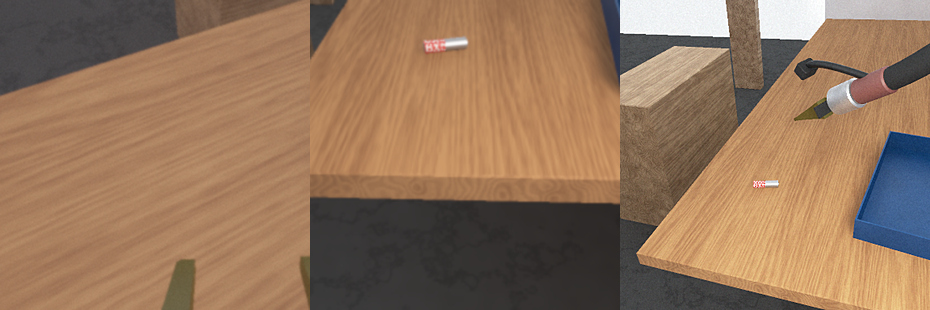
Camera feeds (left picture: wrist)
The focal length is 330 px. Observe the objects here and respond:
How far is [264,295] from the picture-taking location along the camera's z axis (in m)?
0.17

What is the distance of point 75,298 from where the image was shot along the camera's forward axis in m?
0.18

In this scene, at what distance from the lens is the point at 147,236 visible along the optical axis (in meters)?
0.19

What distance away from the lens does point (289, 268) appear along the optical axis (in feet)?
0.55

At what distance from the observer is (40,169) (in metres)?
0.22

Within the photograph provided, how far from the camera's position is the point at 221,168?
0.20 m

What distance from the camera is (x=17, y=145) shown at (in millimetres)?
228

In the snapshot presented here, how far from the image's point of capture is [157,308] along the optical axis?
6.72 inches
